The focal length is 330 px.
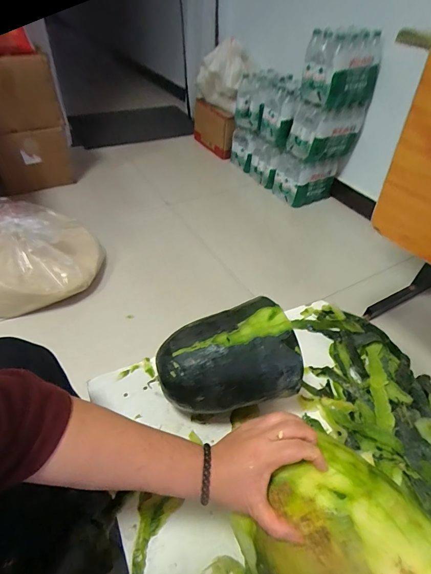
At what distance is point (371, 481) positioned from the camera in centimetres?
36.5

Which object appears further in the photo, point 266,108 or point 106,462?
point 266,108

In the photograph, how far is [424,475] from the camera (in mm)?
514

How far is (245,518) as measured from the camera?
38.4cm

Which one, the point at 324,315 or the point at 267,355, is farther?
the point at 324,315

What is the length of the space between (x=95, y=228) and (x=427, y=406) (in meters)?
1.387

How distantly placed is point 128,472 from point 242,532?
155mm

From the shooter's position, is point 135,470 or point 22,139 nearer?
point 135,470

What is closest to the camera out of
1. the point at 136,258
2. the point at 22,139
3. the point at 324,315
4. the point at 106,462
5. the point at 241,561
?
the point at 106,462

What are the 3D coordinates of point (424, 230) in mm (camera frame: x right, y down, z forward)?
(445, -121, 710)

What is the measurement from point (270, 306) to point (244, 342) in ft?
0.255

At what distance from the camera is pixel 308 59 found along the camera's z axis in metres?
1.217

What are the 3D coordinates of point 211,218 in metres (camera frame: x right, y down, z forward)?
(-0.022, -0.344, 1.663)

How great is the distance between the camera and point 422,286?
1.159 meters

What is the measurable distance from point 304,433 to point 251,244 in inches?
49.34

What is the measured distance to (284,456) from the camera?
36.1 cm

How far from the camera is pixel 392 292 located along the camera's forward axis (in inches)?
44.46

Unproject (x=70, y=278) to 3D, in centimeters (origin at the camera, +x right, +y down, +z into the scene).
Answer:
(-47.1, -2.9, 107.9)

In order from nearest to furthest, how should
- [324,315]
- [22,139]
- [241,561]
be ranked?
1. [241,561]
2. [324,315]
3. [22,139]

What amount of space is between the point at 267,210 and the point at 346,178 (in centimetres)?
39.4

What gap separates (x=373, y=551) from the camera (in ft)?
1.054

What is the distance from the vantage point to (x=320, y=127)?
1274 mm

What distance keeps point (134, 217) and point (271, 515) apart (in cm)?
139.6
